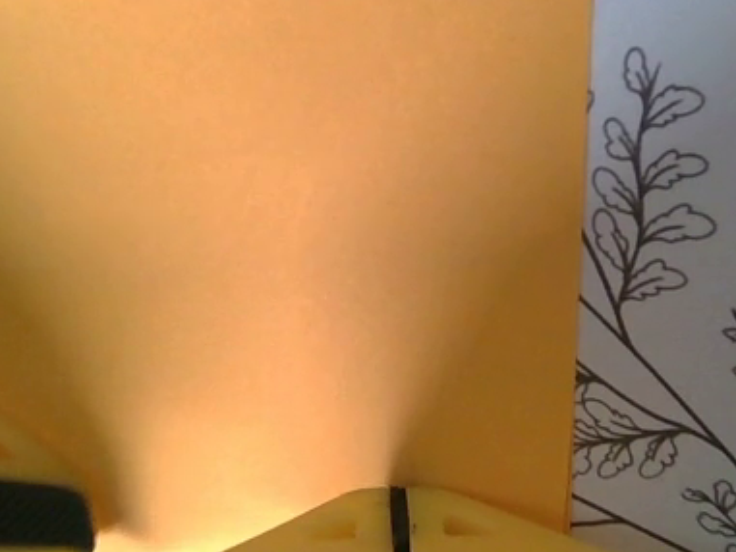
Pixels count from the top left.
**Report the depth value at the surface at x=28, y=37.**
about 10.0 cm

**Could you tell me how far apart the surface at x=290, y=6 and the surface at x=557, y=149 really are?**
about 3.1 cm

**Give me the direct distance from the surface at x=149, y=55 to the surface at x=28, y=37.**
about 2.3 cm

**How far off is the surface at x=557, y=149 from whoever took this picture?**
about 6.8 cm

